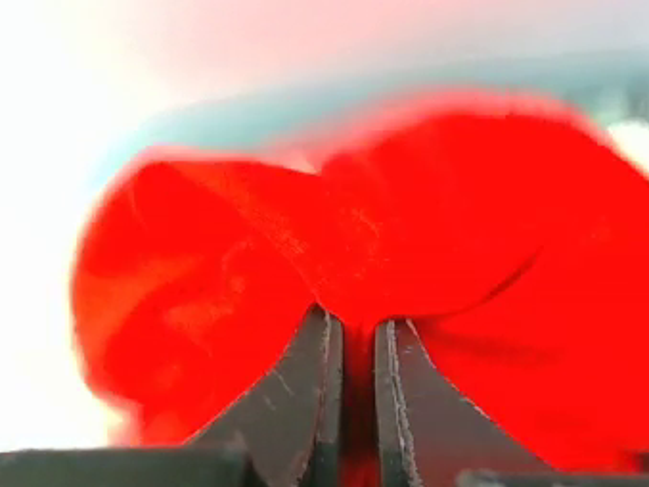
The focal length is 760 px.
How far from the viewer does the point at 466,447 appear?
3.15 inches

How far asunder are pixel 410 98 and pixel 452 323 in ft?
0.984

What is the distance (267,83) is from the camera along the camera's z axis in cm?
38.0

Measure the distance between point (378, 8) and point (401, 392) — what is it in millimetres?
275

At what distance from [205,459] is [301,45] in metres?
0.336

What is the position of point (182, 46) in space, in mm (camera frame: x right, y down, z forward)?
(-63, -88, 339)

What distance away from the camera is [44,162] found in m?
0.396

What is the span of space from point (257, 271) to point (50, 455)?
0.115 m

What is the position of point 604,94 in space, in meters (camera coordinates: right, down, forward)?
(0.164, -0.087, 0.432)

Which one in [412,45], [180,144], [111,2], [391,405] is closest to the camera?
[391,405]

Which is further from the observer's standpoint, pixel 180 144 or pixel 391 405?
pixel 180 144

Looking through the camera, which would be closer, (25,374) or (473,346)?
(473,346)

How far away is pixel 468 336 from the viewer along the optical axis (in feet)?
0.477

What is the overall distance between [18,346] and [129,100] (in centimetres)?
16.6

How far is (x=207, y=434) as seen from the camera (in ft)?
0.281

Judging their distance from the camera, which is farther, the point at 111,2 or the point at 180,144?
the point at 180,144

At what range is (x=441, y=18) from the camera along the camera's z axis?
1.176 ft

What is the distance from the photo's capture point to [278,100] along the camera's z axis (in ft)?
1.305

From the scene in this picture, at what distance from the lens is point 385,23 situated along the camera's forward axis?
354 millimetres

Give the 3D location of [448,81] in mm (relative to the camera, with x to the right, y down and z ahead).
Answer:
(69, -90, 415)

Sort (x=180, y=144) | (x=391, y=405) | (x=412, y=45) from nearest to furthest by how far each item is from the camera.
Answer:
(x=391, y=405) < (x=412, y=45) < (x=180, y=144)

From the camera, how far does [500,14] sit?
367 millimetres

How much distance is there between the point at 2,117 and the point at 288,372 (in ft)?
0.974
